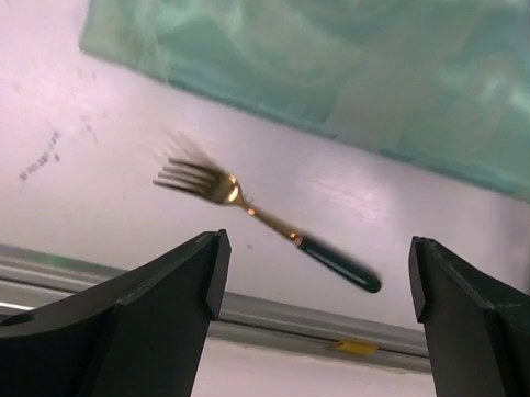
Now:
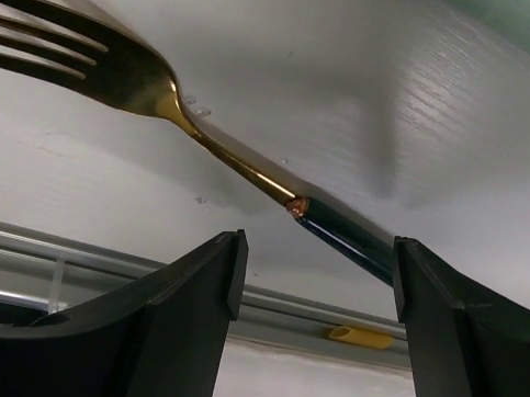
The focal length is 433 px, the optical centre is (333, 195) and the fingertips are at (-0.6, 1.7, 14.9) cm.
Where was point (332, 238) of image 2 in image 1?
[320, 259]
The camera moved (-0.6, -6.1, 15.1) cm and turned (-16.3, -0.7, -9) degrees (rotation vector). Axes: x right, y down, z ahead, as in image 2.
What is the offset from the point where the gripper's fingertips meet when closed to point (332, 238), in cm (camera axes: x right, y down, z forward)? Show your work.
Match in image 1: (320, 259)
Lens distortion: small
Corrected for the turn = (320, 259) rotated by (16.3, 0.7, 9) degrees = (325, 133)
Disparity in y = 133 - 238 = -105 px
Pixels from centre = 133 - 195 = -62 px
Depth = (focal length * move down - pixels from centre * move ahead) / disparity = (433 * (-6.1) - (-62) * 15.1) / (-105) = (-2641.3 - (-936.2)) / (-105) = -1705.1 / (-105) = 16.2 cm
Right of the camera = (x - centre x) * depth / focal length = (332 - 333) * 16.2 / 433 = 0.0 cm
Down from the camera = (y - centre y) * depth / focal length = (238 - 195) * 16.2 / 433 = 1.6 cm
From the fingertips = (right, down, depth) - fingertips = (0.0, 1.6, 16.2) - (-0.6, 1.7, 14.9) = (0.6, -0.1, 1.3) cm
Is that point where the fingertips would close? maybe
